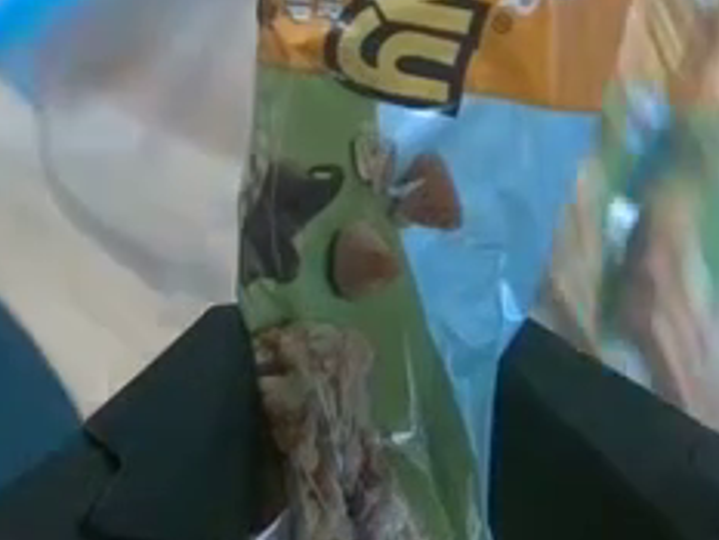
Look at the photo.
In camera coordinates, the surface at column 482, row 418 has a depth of 10 cm.
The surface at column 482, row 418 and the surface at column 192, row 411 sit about 3 cm from each other.
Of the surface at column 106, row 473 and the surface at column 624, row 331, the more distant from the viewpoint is the surface at column 624, row 331.
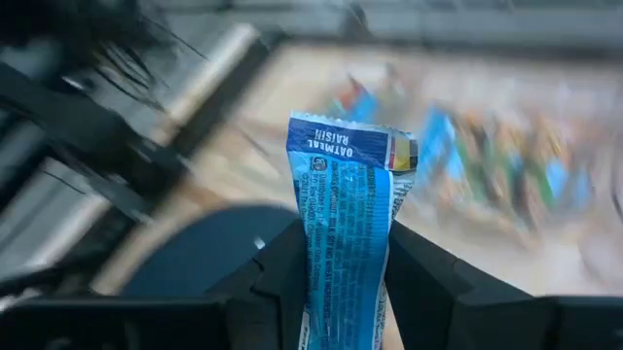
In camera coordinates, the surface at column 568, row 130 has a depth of 33 cm.
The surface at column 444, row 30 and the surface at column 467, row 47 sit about 4 cm from each other.
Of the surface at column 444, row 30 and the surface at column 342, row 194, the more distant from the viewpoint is the surface at column 444, row 30.
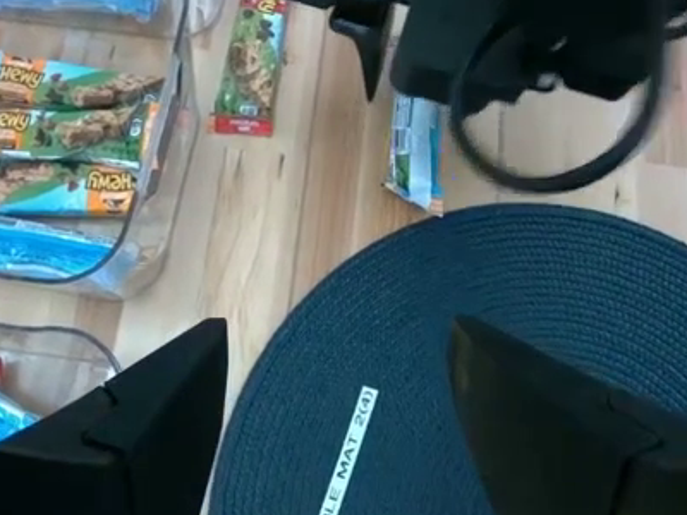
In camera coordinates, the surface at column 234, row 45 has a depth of 37 cm.
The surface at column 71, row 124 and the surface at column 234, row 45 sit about 12 cm from each other.
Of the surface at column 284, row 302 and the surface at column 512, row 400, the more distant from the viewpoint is the surface at column 284, row 302.
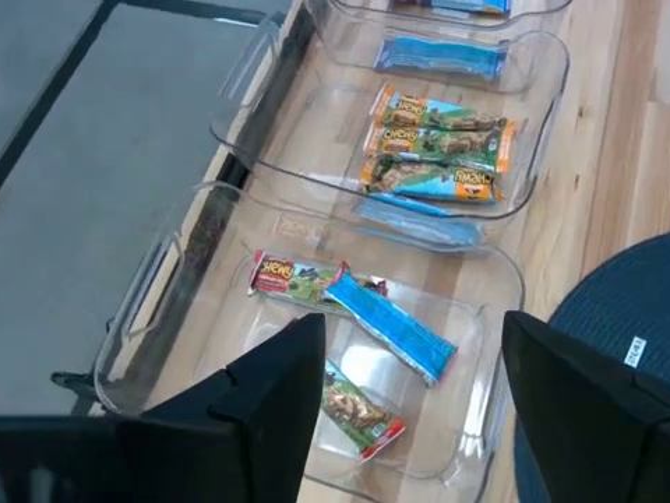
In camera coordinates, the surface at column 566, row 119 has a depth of 43 cm.
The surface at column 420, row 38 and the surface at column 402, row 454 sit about 40 cm from each other.
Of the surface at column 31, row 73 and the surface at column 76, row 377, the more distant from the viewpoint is the surface at column 31, row 73.
